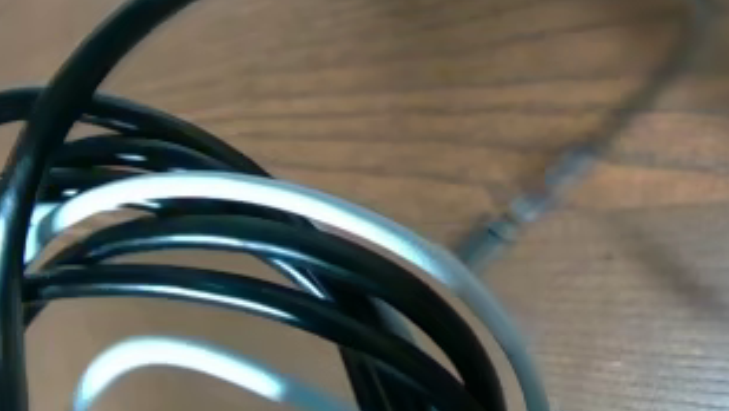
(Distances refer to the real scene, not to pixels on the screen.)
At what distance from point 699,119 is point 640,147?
0.021 metres

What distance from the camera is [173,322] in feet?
1.482

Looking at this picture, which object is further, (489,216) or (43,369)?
(43,369)

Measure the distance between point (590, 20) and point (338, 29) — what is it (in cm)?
12.6

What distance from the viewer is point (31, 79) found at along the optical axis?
1.953 ft

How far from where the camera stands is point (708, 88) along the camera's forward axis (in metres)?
0.230

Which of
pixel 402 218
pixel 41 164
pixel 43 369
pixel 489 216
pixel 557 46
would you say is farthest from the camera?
pixel 43 369

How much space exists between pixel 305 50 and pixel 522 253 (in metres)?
0.150

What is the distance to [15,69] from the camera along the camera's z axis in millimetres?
618

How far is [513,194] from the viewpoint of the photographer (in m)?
0.282

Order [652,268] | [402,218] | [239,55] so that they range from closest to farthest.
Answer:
[652,268] < [402,218] < [239,55]

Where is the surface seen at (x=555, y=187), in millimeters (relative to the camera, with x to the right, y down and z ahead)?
(68, -6, 269)

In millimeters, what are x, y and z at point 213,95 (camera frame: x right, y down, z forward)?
(-81, -59, 420)

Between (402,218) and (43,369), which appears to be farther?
(43,369)

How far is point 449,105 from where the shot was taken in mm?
303

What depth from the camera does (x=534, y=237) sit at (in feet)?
0.904

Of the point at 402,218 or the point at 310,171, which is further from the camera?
the point at 310,171

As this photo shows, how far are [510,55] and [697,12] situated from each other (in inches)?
2.70

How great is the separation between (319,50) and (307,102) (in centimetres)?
2.5

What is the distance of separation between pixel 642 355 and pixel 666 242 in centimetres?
3.8

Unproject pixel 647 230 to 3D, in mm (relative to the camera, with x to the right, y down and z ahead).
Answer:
(92, 8, 244)

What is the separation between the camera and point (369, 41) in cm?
33.4

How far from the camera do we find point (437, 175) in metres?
0.307
